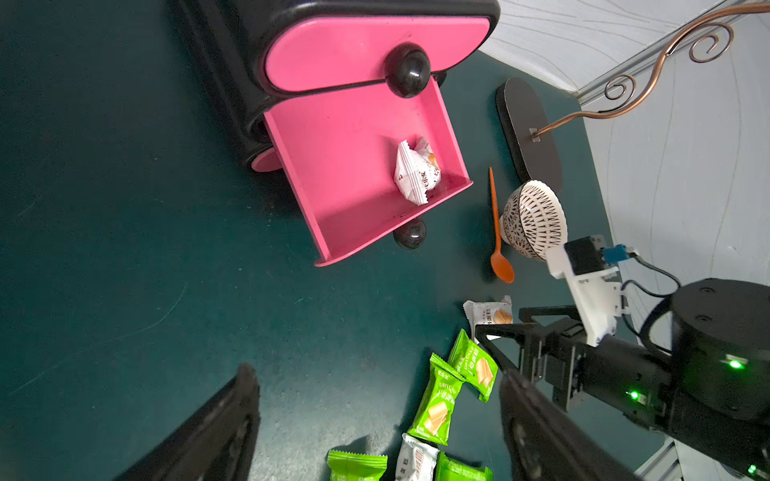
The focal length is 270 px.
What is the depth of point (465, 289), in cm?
36.0
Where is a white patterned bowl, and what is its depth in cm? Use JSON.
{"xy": [533, 223], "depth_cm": 43.0}
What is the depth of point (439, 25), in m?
0.167
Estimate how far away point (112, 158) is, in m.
0.210
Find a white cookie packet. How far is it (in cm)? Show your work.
Position in the image: (418, 172)
Opposite edges: (404, 141), (427, 202)
Apparent span = √((427 - 404)² + (202 - 141)²) = 65 px
Physical span ≈ 5.4 cm
Depth = focal length · physical span / apparent span = 270 · 5.4 / 65 = 22.4 cm
